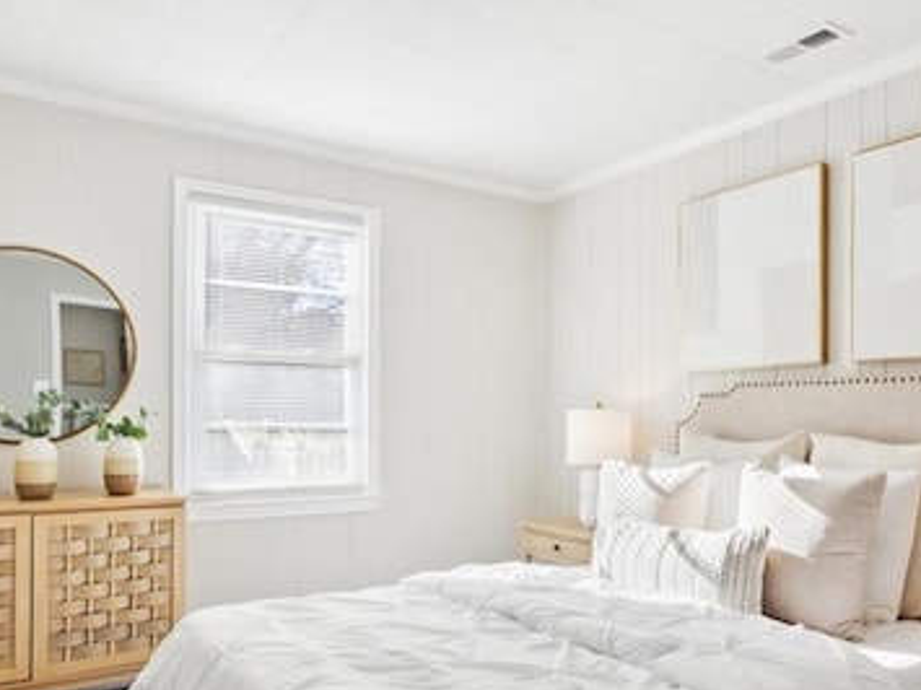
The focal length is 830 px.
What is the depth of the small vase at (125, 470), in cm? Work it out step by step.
Opposite edges: (122, 437), (122, 496)
Physical size ≈ 24.4 cm
Size in pixels = 496 - 437 = 59 px
Depth = focal length · physical size / size in pixels = 830 · 24.4 / 59 = 343.3 cm
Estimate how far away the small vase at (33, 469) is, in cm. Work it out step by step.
Opposite edges: (35, 437), (35, 501)
Physical size ≈ 24.3 cm
Size in pixels = 501 - 437 = 64 px
Depth = focal length · physical size / size in pixels = 830 · 24.3 / 64 = 315.1 cm
